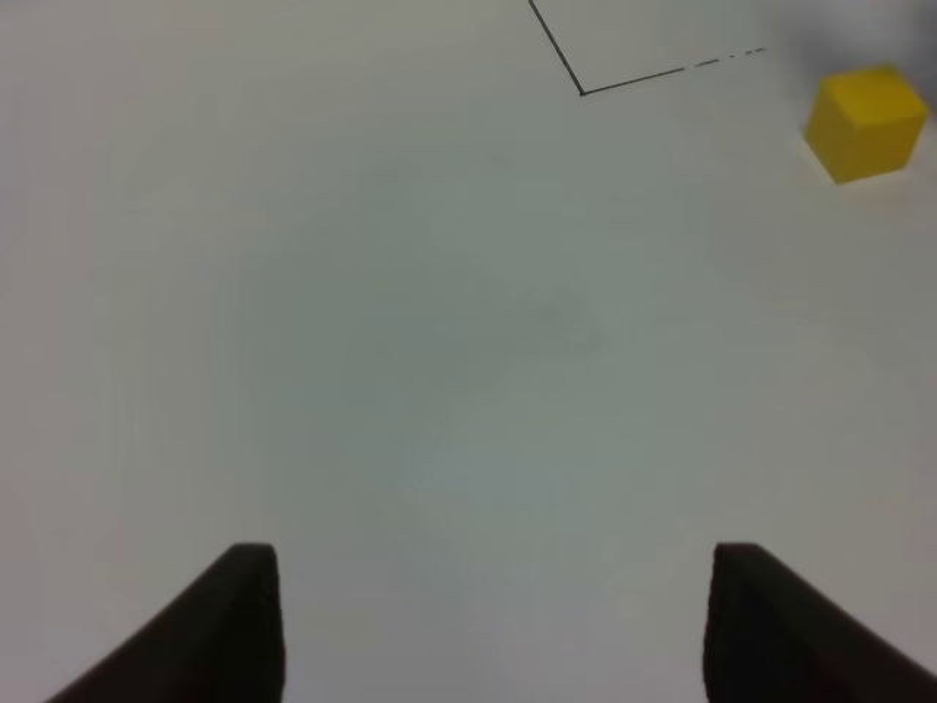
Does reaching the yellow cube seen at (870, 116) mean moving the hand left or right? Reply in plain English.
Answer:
Easy: right.
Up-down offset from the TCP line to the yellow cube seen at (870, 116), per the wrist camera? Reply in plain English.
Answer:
Target offset 9 mm up.
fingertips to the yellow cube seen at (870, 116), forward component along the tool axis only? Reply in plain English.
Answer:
I'd say 366 mm.
